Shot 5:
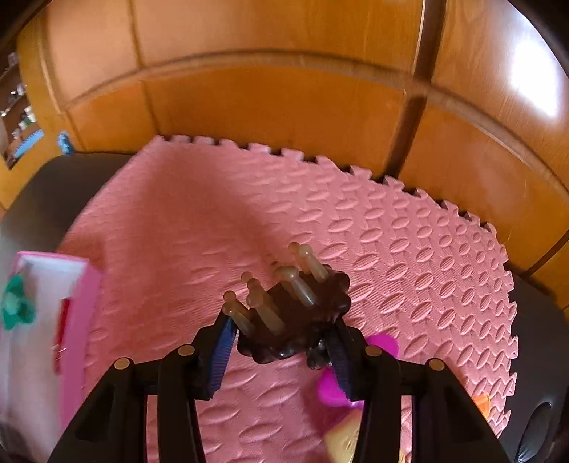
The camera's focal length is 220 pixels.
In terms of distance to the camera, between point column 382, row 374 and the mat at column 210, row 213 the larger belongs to the mat at column 210, row 213.
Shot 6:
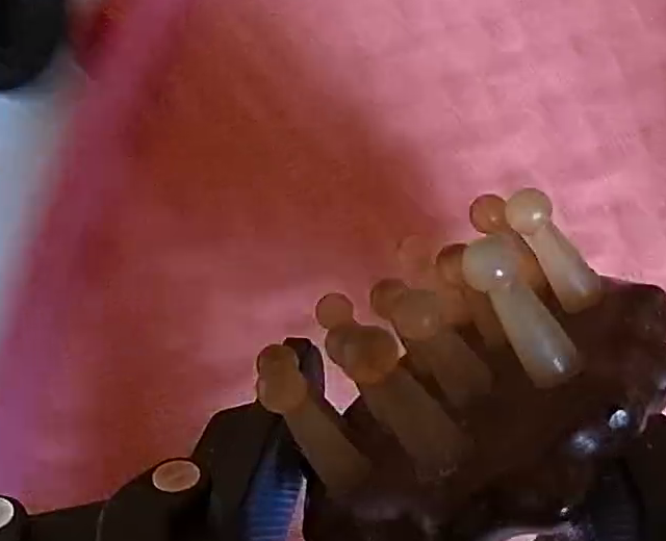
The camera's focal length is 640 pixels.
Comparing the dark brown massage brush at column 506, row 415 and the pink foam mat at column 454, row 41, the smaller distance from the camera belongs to the dark brown massage brush.
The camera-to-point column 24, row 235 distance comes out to 18.5 centimeters.
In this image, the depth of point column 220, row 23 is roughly 22.1 centimeters.
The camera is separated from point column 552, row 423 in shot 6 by 8.2 centimeters.
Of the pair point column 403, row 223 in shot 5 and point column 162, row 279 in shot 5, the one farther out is point column 403, row 223 in shot 5.
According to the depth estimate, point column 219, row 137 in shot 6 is 19.4 centimeters from the camera.
